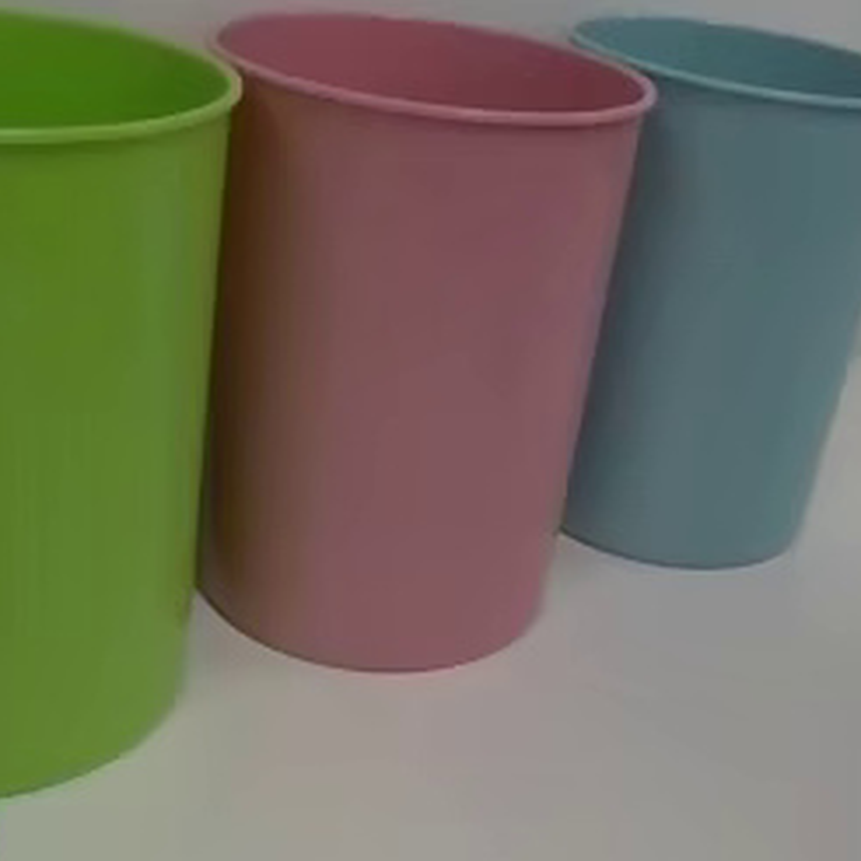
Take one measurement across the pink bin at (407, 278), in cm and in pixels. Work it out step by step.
Actual span: about 26.8 cm
Edge pixels: (418, 665), (437, 25)
Apparent span = sqrt((437 - 418)^2 + (665 - 25)^2) = 640 px
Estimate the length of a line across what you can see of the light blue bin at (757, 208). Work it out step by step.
Actual span: about 26.0 cm
Edge pixels: (739, 563), (751, 31)
Apparent span = sqrt((751 - 739)^2 + (563 - 31)^2) = 532 px
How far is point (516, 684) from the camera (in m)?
0.549
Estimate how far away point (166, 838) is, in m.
0.443
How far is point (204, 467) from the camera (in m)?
0.536
